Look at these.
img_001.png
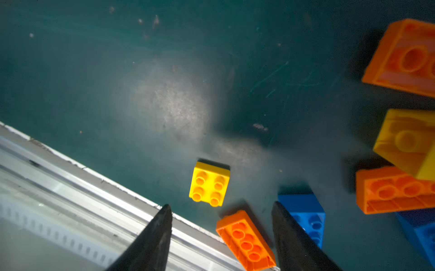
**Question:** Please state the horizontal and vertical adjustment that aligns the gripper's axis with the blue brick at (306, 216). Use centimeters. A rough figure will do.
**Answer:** 7 centimetres to the right, then 3 centimetres down

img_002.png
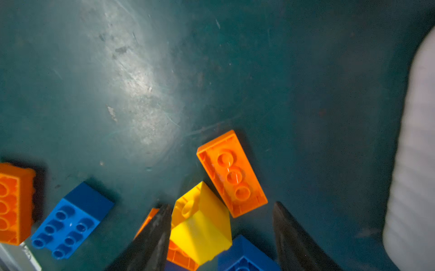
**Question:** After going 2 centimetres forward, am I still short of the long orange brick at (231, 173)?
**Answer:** yes

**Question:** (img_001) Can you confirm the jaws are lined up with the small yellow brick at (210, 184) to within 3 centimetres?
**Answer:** yes

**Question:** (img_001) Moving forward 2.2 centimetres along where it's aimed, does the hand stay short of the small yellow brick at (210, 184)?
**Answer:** yes

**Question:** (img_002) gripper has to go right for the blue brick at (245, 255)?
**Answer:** yes

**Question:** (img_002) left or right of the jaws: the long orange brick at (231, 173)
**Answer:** right

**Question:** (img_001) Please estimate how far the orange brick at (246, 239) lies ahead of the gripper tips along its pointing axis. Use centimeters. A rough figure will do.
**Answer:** 2 centimetres

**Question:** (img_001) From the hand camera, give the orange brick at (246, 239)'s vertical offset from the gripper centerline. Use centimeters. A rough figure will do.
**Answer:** 7 centimetres down

